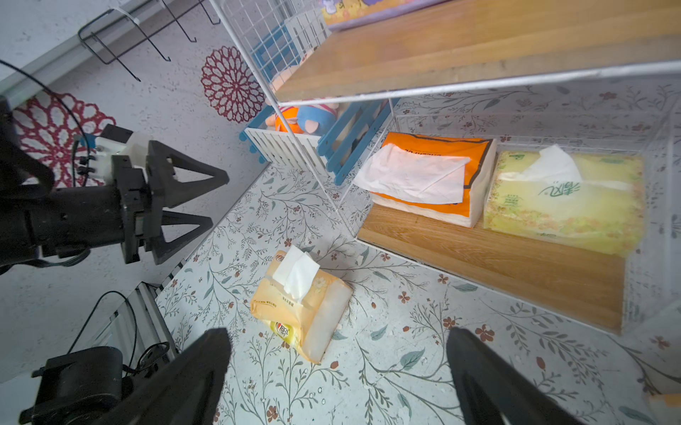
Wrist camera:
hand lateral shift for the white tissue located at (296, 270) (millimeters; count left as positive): 53
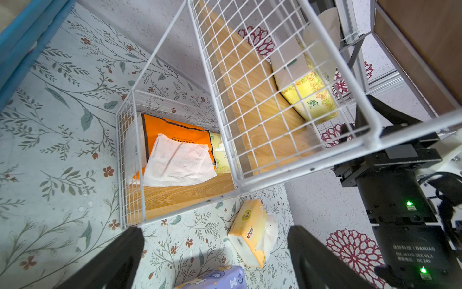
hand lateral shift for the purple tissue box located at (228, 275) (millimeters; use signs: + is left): -17
